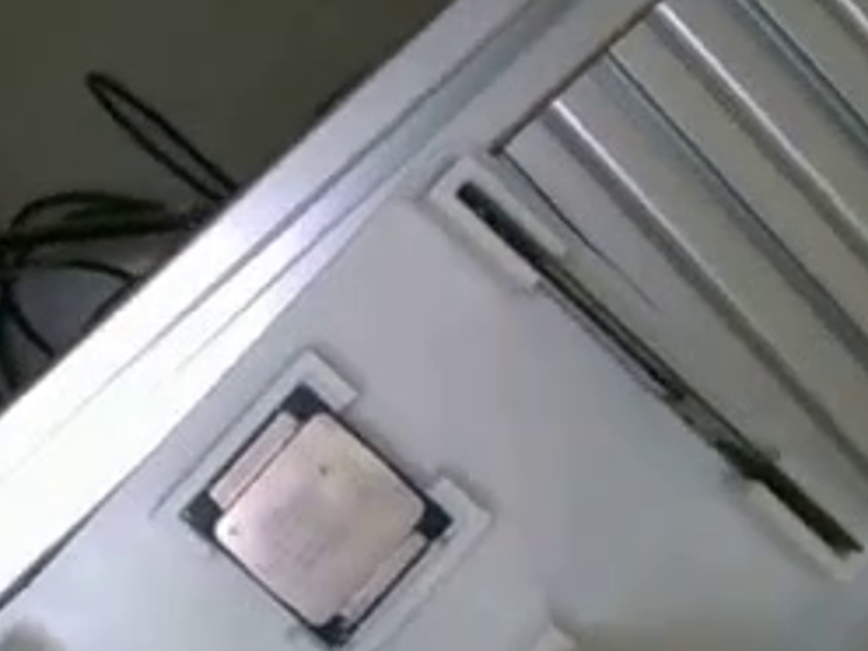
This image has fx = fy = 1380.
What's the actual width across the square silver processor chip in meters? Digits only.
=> 0.050
